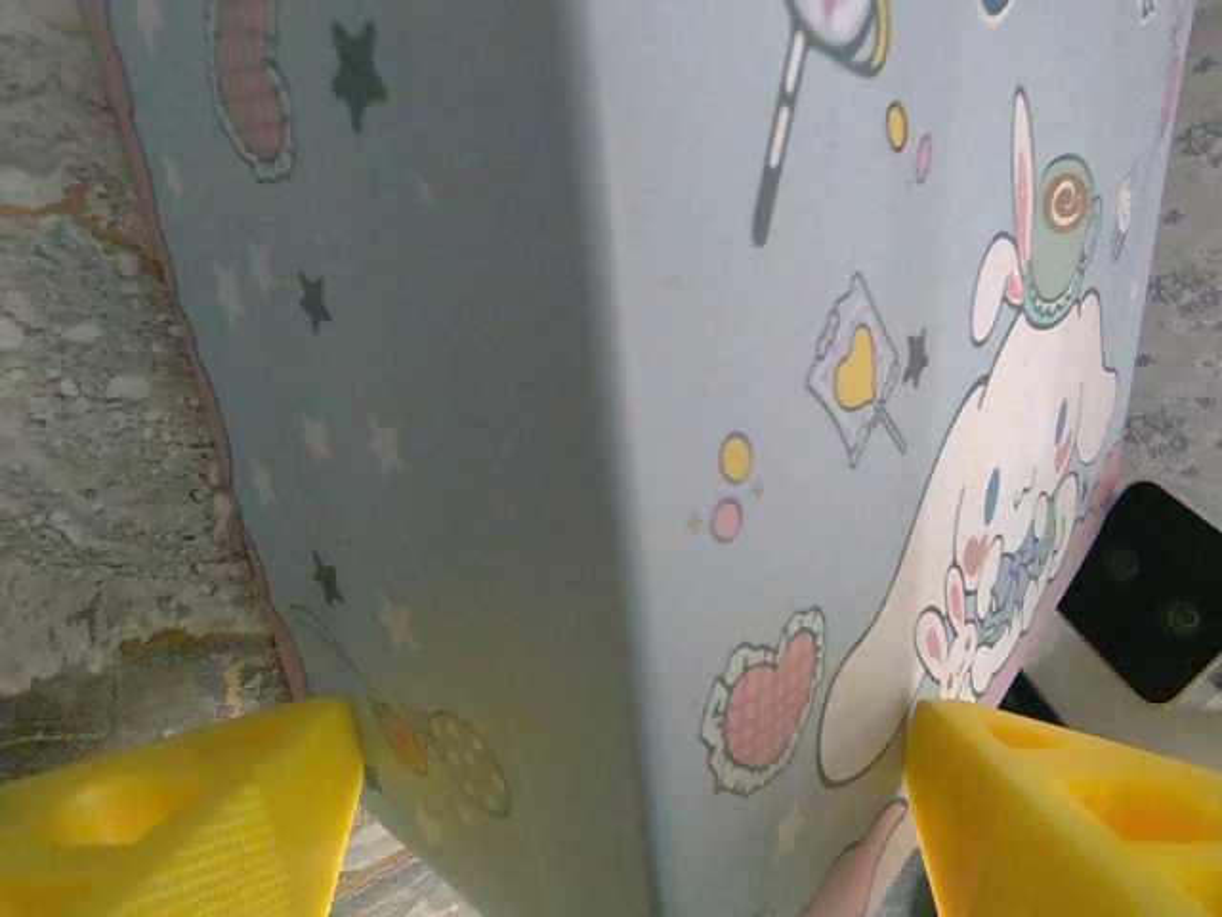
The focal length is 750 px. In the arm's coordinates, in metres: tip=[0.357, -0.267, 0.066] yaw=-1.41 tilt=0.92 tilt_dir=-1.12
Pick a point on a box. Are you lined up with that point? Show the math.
Box: pixel (629, 384)
Going straight down, the gripper lands at: (622, 736)
Error right in the picture ≈ -0.027 m
Error up in the picture ≈ 0.048 m
Picture right, in the arm's axes = (cos(yaw), sin(yaw)) = (cos(-1.41), sin(-1.41)) = (0.160, -0.987)
Picture up, in the arm's axes = (-sin(yaw), cos(yaw)) = (0.987, 0.160)
Move = error right × picture right + error up × picture up = -0.027 × (0.160, -0.987) + 0.048 × (0.987, 0.160) = (0.043, 0.034) m
Target = tip + move = (0.357, -0.267) + (0.043, 0.034) = (0.400, -0.233) m
Distance to move = √(0.043² + 0.034²) = 0.055 m
Lined up (within 0.02 m)? 0.055 ≥ 0.02, so no
